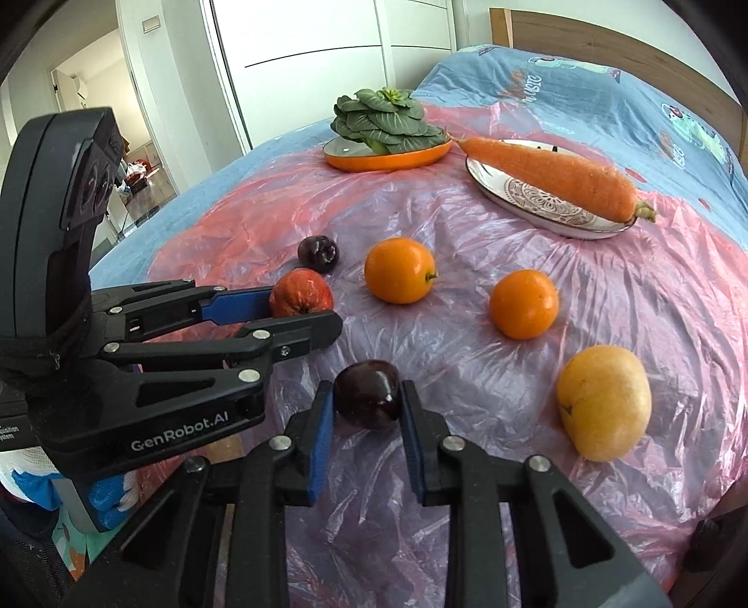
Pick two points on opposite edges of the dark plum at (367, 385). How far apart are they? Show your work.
Physical span ≈ 2.8 cm
Edge pixels: (367, 360), (367, 428)
Span in the image = 428 - 360 = 68 px
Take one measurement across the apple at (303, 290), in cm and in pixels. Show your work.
Physical span ≈ 3.2 cm
Edge pixels: (270, 295), (329, 287)
Span in the image = √((329 - 270)² + (295 - 287)²) = 60 px
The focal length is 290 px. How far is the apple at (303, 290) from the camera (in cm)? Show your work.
Distance = focal length · physical span / span in the image = 290 · 3.2 / 60 = 15.5 cm
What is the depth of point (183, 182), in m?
1.134
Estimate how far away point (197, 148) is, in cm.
107.4
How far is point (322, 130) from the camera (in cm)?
45.6
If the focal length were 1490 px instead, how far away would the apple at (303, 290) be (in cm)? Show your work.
Distance = focal length · physical span / span in the image = 1490 · 3.2 / 60 = 79.5 cm
